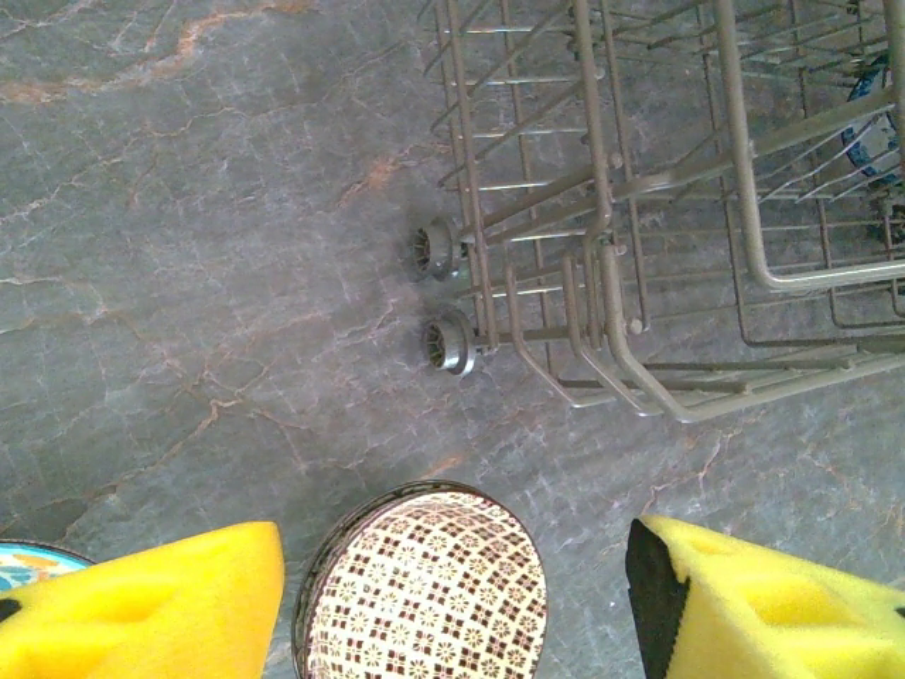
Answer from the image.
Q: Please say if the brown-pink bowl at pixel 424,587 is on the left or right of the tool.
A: left
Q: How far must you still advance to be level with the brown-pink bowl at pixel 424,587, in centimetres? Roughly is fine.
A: 12
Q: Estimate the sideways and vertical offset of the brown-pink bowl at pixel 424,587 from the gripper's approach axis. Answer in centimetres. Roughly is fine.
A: left 1 / down 15
